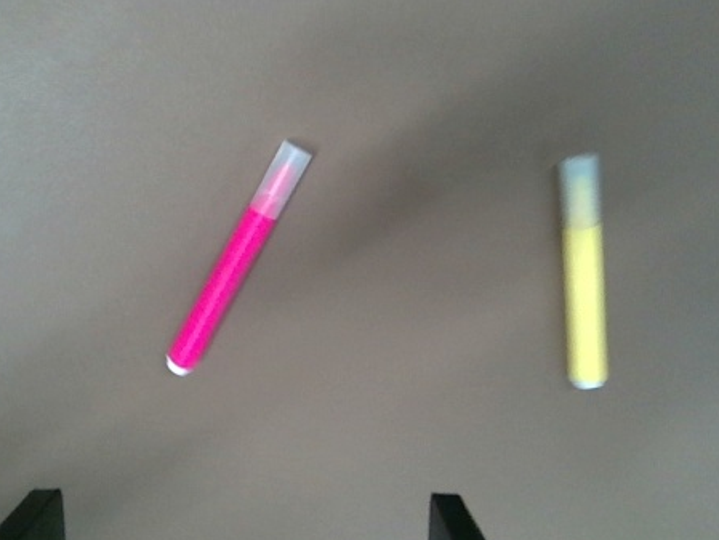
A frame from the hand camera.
If I tell you to grab whichever is farther left in the image, which do you take, the yellow pen at 580,170 or the slim magenta-pink marker pen at 284,173? Return JSON.

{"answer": "the slim magenta-pink marker pen"}

Suppose the yellow pen at 580,170 is dragged straight away from the slim magenta-pink marker pen at 284,173. Which way does it move in the camera's view, right or left? Return JSON.

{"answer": "right"}

